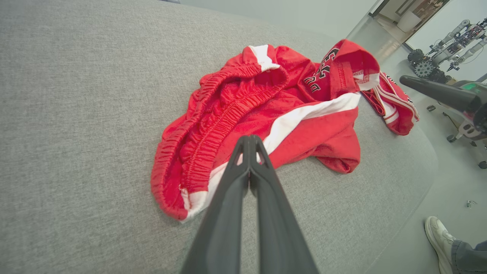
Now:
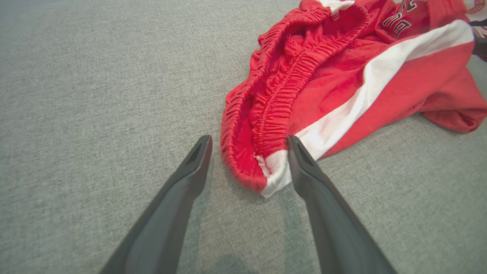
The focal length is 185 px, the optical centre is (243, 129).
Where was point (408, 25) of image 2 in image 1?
[319, 88]
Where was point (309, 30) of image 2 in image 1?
[243, 81]
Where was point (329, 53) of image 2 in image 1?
[254, 104]
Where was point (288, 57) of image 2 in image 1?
[222, 103]
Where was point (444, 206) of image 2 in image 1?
[317, 228]
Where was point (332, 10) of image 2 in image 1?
[262, 70]
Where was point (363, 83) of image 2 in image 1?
[269, 134]
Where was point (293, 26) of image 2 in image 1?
[230, 78]
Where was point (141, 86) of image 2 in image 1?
[79, 109]
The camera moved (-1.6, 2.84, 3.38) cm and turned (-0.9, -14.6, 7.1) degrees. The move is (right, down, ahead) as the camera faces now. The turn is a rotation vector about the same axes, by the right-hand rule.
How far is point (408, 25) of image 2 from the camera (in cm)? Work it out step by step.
In image 1: (319, 88)
Lens distortion: too large to triangulate
Depth ≈ 16.5 cm
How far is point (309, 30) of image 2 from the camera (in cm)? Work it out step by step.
In image 1: (243, 81)
Lens distortion: small
Corrected for the turn = (243, 81) rotated by (0.9, 14.6, -7.1) degrees = (285, 74)
Shift in y = 74 - 30 = 44 px
Pixels from centre = 74 - 129 = -55 px
Depth = (focal length × move down - pixels from centre × move ahead) / shift = (185 × 2.84 - (-55) × 3.38) / 44 = (525.4 - (-185.9)) / 44 = 711.3 / 44 = 16.2 cm
